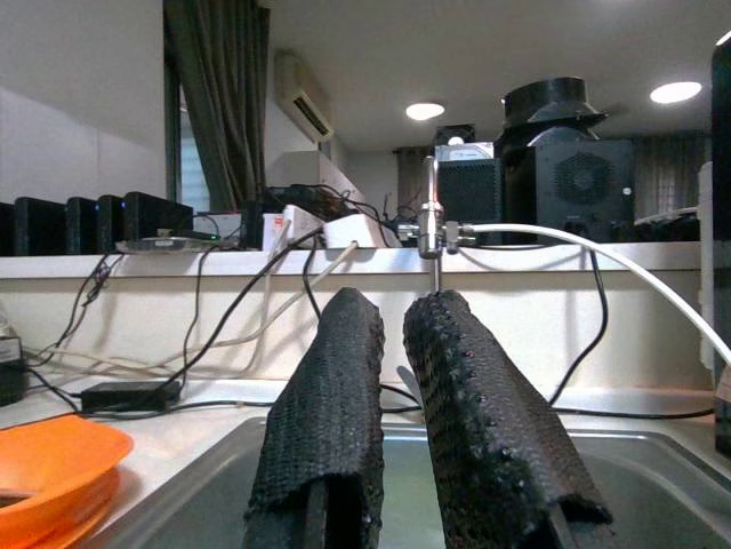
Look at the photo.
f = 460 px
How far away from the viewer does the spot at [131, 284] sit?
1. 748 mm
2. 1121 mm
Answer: 1. 748 mm
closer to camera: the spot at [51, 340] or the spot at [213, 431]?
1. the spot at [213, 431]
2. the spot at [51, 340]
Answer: 1. the spot at [213, 431]
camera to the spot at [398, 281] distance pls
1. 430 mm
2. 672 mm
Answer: 2. 672 mm
